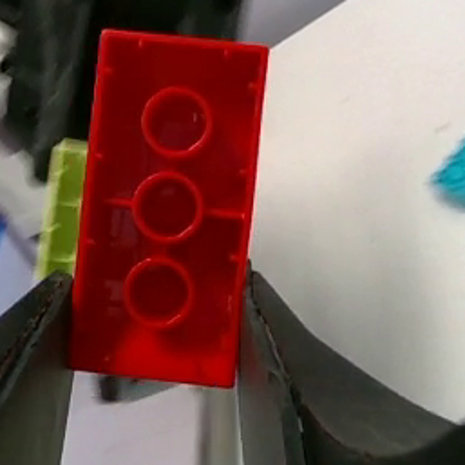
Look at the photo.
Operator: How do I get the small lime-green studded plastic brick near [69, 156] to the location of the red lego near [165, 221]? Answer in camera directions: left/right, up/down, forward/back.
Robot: 3.0 centimetres right, then 1.7 centimetres down, then 7.2 centimetres back.
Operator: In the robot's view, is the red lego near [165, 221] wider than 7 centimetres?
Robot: No.
